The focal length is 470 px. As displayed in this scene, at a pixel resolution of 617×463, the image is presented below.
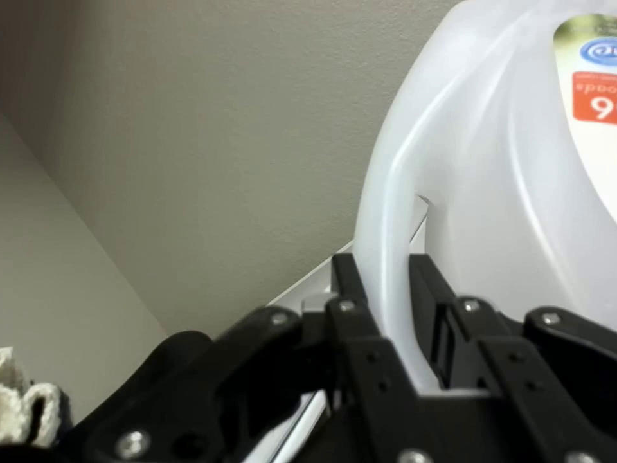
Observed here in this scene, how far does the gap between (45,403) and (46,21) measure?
46.41 inches

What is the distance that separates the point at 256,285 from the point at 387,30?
603 mm

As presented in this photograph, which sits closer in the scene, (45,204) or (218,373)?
(218,373)

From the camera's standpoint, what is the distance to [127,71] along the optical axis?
3.517 feet

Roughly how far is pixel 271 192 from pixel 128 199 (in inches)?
16.40

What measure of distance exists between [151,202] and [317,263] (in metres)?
0.452

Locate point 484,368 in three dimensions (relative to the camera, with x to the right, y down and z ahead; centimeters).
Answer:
(3.6, 2.8, 9.9)

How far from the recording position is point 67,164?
1246 millimetres

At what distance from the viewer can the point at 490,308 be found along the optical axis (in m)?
0.129

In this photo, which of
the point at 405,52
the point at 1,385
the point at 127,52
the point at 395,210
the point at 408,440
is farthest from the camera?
the point at 127,52

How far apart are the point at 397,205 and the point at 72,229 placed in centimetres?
129.1

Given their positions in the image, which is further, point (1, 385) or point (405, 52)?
point (405, 52)

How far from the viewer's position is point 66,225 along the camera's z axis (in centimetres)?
126.2

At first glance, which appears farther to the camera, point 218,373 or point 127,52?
point 127,52

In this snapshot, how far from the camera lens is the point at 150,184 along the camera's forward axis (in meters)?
1.136

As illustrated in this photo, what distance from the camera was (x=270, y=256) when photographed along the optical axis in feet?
3.446

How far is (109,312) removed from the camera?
3.965ft

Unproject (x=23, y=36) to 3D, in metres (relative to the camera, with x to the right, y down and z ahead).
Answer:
(-0.730, -0.498, 1.190)

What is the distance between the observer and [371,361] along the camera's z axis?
0.097 meters

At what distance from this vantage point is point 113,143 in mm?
1153

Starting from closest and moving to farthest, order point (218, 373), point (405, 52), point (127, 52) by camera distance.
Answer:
point (218, 373) → point (405, 52) → point (127, 52)

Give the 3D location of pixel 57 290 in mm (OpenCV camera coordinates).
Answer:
(-616, 144, 1139)

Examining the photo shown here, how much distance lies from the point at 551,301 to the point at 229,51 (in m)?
0.896
